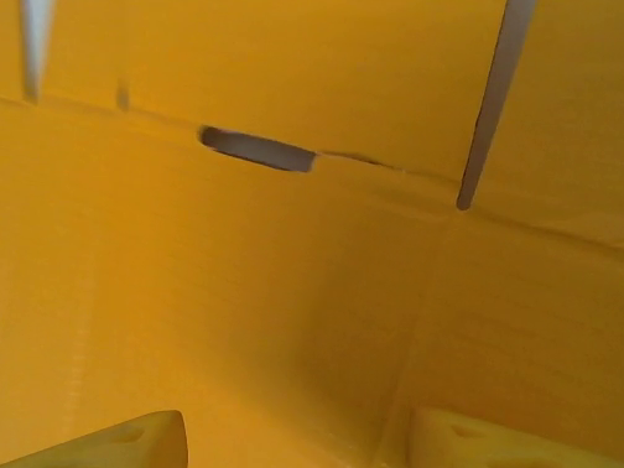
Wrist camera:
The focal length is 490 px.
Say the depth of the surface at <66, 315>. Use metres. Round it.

I'd estimate 0.14 metres.

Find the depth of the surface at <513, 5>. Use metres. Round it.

I'd say 0.09 metres.

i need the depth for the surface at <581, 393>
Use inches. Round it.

Estimated at 4 inches.

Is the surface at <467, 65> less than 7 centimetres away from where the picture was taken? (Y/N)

N

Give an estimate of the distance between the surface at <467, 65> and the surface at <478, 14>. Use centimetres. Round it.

I get 1 centimetre.

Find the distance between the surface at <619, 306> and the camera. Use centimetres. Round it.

Roughly 9 centimetres.

